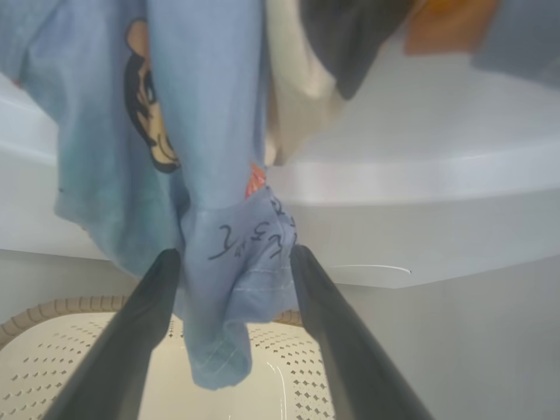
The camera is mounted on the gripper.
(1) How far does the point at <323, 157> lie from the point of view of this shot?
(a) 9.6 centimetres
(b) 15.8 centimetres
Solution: (b)
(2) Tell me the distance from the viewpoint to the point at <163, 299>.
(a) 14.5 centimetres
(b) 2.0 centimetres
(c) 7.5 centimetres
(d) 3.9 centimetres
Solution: (c)
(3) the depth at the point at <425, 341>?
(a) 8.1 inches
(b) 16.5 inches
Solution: (b)
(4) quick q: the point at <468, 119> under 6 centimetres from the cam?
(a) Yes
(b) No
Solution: (b)
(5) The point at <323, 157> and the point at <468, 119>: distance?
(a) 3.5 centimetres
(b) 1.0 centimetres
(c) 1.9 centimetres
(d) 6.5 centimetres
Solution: (d)
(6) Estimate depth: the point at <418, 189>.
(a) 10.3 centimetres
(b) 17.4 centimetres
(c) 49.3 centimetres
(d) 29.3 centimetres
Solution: (b)
